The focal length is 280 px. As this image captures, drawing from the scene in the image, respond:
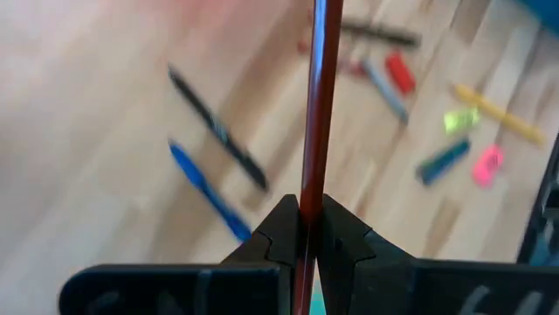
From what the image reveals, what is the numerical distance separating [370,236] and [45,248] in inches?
10.21

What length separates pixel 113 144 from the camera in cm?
24.0

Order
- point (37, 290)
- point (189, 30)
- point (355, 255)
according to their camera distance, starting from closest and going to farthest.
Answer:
point (355, 255)
point (37, 290)
point (189, 30)

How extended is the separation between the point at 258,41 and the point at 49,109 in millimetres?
194

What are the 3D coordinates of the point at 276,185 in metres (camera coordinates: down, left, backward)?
(0.024, 0.005, -0.276)

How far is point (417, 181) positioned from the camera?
0.322 metres

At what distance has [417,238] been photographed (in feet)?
1.033

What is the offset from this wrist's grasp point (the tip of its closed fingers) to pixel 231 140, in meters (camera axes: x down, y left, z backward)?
(-0.038, 0.057, -0.159)

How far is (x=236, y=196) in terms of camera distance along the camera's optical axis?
0.867ft

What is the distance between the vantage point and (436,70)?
0.345 meters

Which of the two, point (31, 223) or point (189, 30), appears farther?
point (189, 30)

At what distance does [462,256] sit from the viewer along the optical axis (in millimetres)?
329

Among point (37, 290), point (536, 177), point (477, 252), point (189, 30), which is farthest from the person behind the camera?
point (536, 177)

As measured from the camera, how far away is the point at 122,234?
235 mm

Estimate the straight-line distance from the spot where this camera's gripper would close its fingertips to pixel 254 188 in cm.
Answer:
16.4

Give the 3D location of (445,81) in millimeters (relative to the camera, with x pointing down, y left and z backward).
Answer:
(-97, -202, -348)

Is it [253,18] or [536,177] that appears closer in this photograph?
[253,18]

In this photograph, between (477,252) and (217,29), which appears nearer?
(217,29)

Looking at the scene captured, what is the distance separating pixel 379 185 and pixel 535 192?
238 mm

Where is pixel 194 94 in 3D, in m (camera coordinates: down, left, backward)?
(-0.062, 0.081, -0.263)

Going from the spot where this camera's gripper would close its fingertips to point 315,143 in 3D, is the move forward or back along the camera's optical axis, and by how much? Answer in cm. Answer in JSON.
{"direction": "back", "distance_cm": 2.7}

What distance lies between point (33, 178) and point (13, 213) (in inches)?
1.16

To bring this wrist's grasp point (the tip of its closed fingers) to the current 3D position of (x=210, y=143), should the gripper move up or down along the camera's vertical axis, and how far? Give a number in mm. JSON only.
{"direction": "up", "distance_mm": 34}

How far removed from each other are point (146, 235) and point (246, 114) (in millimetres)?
140

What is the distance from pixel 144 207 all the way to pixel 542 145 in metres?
0.498

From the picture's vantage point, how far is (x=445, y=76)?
348 mm

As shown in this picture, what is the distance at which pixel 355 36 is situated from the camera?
0.319 m
